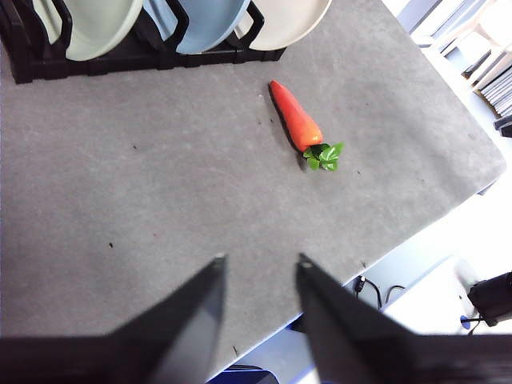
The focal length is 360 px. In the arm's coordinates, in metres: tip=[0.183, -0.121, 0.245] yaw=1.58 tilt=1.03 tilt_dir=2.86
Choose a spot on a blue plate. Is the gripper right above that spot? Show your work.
Blue plate: pixel (214, 19)
Going straight down, the gripper lands at: (140, 369)
Offset right in the picture ≈ 0.003 m
Offset up in the picture ≈ 0.392 m
Picture right, in the arm's axes = (cos(yaw), sin(yaw)) = (cos(1.58), sin(1.58)) = (-0.009, 1.000)
Picture up, in the arm's axes = (-sin(yaw), cos(yaw)) = (-1.000, -0.009)
Move = offset right × picture right + offset up × picture up = 0.003 × (-0.009, 1.000) + 0.392 × (-1.000, -0.009) = (-0.392, -0.001) m
New position = tip + move = (0.183, -0.121) + (-0.392, -0.001) = (-0.209, -0.122) m
Distance to move = √((-0.392)² + (-0.001)²) = 0.392 m
Lined up (within 0.02 m)? 0.392 ≥ 0.02, so no
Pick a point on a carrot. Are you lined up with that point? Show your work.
Carrot: pixel (306, 135)
Going straight down, the gripper lands at: (140, 369)
Offset right in the picture ≈ 0.170 m
Offset up in the picture ≈ 0.310 m
Picture right, in the arm's axes = (cos(yaw), sin(yaw)) = (cos(1.58), sin(1.58)) = (-0.009, 1.000)
Picture up, in the arm's axes = (-sin(yaw), cos(yaw)) = (-1.000, -0.009)
Move = offset right × picture right + offset up × picture up = 0.170 × (-0.009, 1.000) + 0.310 × (-1.000, -0.009) = (-0.312, 0.167) m
New position = tip + move = (0.183, -0.121) + (-0.312, 0.167) = (-0.129, 0.046) m
Distance to move = √((-0.312)² + 0.167²) = 0.354 m
Lined up (within 0.02 m)? 0.354 ≥ 0.02, so no
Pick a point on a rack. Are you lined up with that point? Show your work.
Rack: pixel (36, 59)
Going straight down, the gripper lands at: (140, 369)
Offset right in the picture ≈ -0.169 m
Offset up in the picture ≈ 0.287 m
Picture right, in the arm's axes = (cos(yaw), sin(yaw)) = (cos(1.58), sin(1.58)) = (-0.009, 1.000)
Picture up, in the arm's axes = (-sin(yaw), cos(yaw)) = (-1.000, -0.009)
Move = offset right × picture right + offset up × picture up = -0.169 × (-0.009, 1.000) + 0.287 × (-1.000, -0.009) = (-0.285, -0.172) m
New position = tip + move = (0.183, -0.121) + (-0.285, -0.172) = (-0.102, -0.293) m
Distance to move = √((-0.285)² + (-0.172)²) = 0.333 m
Lined up (within 0.02 m)? 0.333 ≥ 0.02, so no
